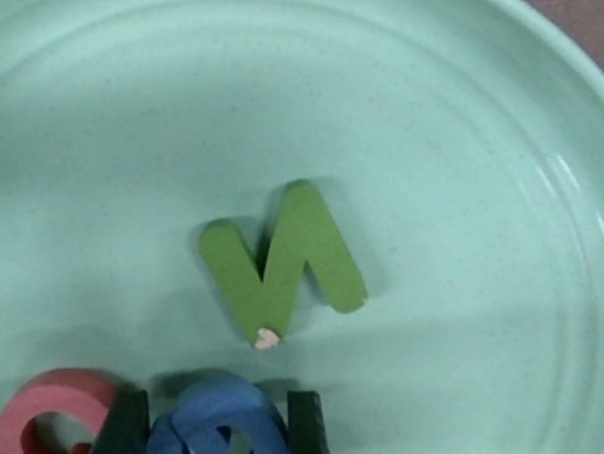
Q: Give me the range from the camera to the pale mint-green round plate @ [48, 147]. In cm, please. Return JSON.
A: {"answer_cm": 14.6}
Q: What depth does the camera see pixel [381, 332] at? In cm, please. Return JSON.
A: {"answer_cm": 16.4}
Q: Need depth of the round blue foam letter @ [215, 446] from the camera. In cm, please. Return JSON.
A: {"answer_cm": 15.2}
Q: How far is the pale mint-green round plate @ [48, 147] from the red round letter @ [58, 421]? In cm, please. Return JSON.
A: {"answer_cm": 6.7}
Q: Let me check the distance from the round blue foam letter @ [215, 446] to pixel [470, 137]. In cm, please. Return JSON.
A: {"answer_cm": 8.9}
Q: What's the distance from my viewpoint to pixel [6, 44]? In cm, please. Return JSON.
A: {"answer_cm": 13.1}
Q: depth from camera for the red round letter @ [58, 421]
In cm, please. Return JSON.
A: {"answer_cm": 16.3}
